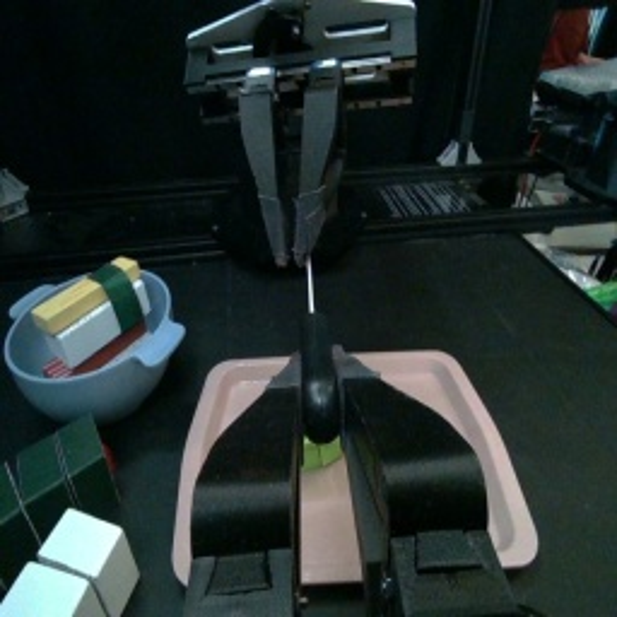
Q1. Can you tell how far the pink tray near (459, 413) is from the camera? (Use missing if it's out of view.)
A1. 29.5 centimetres.

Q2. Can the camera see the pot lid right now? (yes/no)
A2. No.

